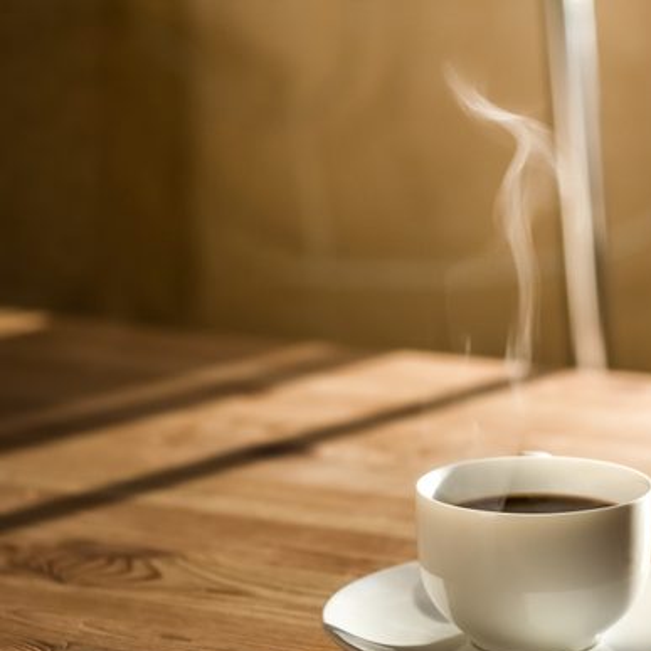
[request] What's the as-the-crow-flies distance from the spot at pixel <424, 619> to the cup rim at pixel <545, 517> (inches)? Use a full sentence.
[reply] From the spot at pixel <424, 619> to the cup rim at pixel <545, 517> it is 3.3 in.
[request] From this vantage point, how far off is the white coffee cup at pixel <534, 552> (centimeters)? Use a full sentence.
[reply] The white coffee cup at pixel <534, 552> lies at roughly 83.9 cm from the camera.
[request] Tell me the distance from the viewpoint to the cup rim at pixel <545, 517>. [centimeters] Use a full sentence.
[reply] In this image, the depth of the cup rim at pixel <545, 517> is roughly 83.7 cm.
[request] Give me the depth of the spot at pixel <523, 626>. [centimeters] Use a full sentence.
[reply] Seen from the camera, the spot at pixel <523, 626> lies at a depth of 84.7 cm.
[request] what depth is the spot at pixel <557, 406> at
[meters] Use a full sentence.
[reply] The camera is separated from the spot at pixel <557, 406> by 1.289 m.
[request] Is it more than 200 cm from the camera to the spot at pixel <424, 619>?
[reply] No
